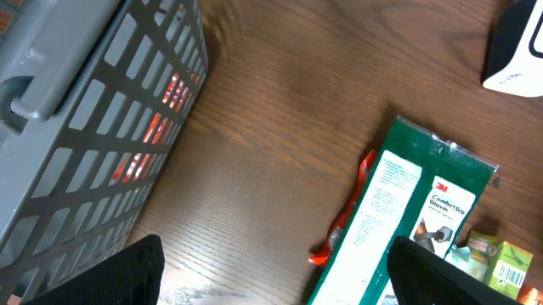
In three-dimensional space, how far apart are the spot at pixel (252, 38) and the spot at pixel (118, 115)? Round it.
My estimate is 26 centimetres.
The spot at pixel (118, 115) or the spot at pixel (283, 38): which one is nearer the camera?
Going with the spot at pixel (118, 115).
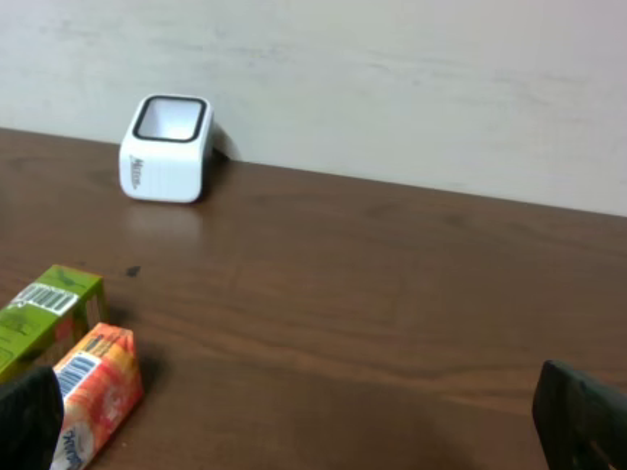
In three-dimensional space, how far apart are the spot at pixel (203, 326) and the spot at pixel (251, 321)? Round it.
My estimate is 4 centimetres.
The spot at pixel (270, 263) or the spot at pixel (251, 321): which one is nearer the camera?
Going with the spot at pixel (251, 321).
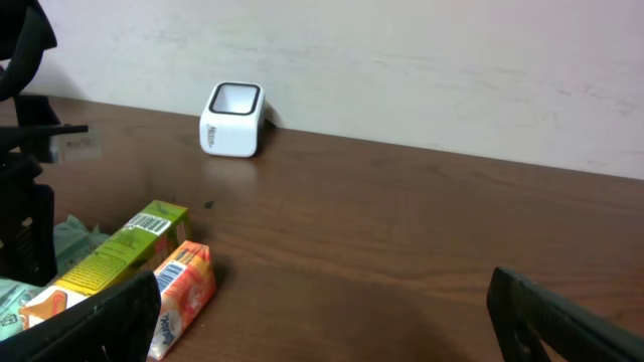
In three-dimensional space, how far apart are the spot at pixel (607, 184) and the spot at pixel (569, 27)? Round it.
My estimate is 25 centimetres.
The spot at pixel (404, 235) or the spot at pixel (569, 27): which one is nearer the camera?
Going with the spot at pixel (404, 235).
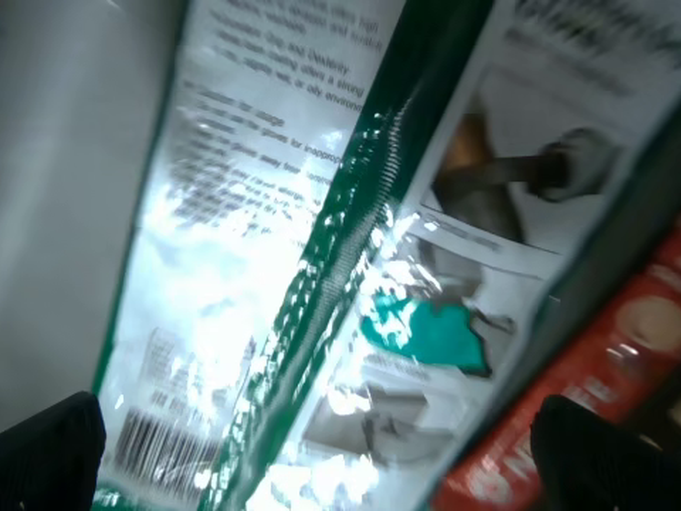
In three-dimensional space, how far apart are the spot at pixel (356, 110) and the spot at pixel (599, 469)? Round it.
My estimate is 9 centimetres.
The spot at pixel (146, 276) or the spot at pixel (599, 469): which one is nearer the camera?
Going with the spot at pixel (599, 469).
